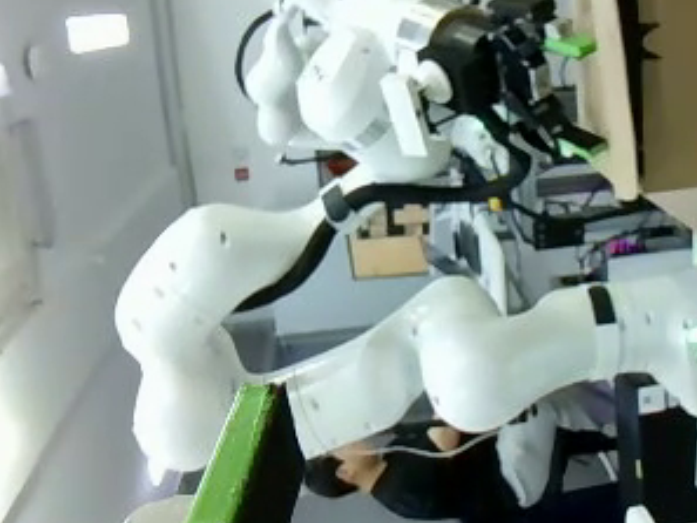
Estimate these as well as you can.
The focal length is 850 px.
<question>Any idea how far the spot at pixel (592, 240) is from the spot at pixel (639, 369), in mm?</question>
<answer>1690 mm</answer>
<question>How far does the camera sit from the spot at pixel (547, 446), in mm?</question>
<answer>2835 mm</answer>
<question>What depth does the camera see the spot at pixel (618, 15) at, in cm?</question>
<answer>63.1 cm</answer>
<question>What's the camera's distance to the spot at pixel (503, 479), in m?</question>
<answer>2.887 m</answer>
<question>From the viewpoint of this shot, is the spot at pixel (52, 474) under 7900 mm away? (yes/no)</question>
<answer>Yes</answer>
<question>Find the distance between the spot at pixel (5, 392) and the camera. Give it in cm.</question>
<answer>295.0 cm</answer>
